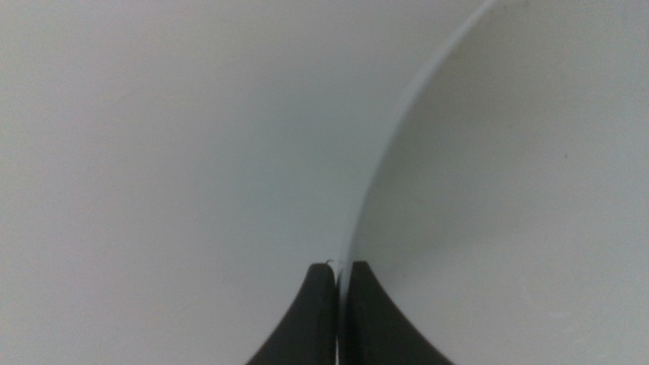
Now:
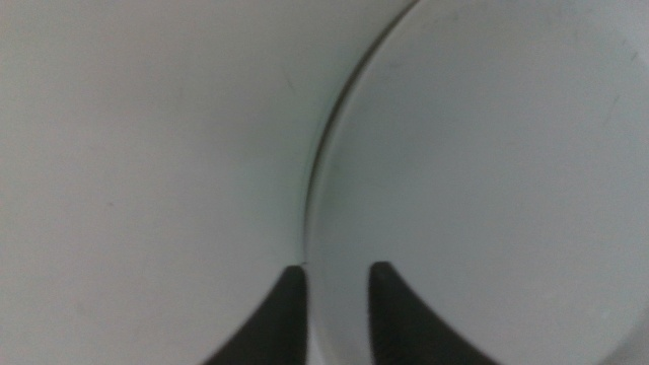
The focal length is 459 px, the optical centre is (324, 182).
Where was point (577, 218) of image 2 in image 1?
out of view
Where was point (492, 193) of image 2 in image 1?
out of view
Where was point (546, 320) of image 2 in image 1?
out of view
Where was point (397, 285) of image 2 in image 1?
on the gripper
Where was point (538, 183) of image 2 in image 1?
out of view
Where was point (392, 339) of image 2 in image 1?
on the gripper
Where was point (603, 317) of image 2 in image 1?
out of view
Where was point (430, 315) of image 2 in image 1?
on the gripper
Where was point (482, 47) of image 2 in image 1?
out of view
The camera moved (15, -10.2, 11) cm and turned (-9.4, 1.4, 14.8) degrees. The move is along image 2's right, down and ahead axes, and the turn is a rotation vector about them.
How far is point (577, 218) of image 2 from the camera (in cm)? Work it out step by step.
In image 1: out of view, so can't triangulate
Estimated depth ≈ 19.8 cm
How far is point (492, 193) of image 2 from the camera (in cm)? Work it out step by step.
In image 1: out of view, so can't triangulate
Estimated depth ≈ 18.6 cm
